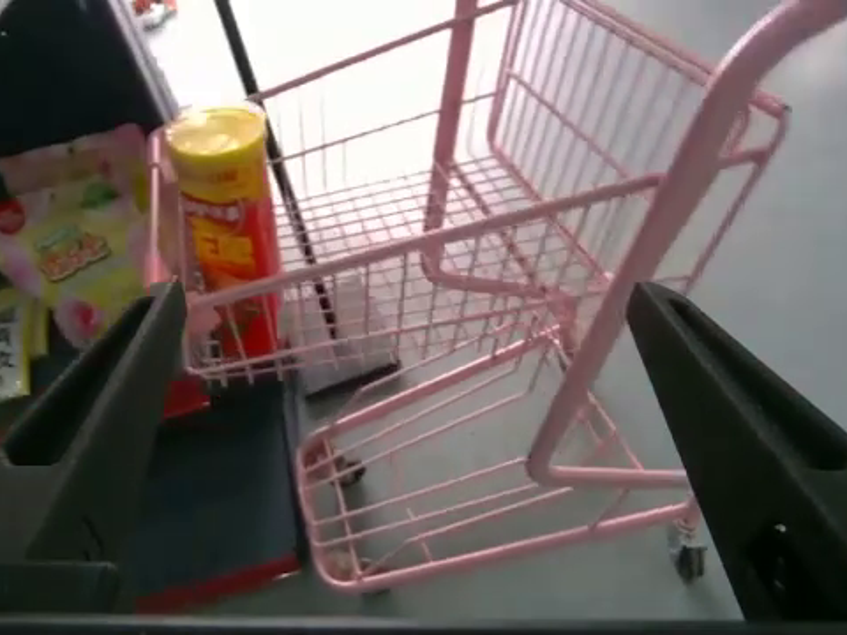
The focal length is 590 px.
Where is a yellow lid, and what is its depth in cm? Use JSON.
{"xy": [210, 133], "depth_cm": 39.9}
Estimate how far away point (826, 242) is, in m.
1.322
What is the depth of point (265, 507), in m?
0.961
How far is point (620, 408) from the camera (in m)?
1.116
